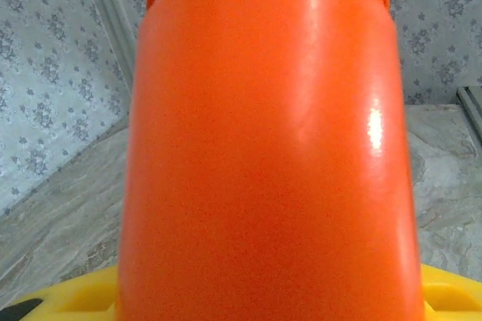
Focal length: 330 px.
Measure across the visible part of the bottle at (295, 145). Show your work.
Real span ≈ 4.7 cm
Edges: (129, 145), (407, 145)
Span in the image = 407 - 129 = 278 px
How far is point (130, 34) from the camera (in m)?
0.76
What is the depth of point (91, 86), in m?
0.71
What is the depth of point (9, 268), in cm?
41.8
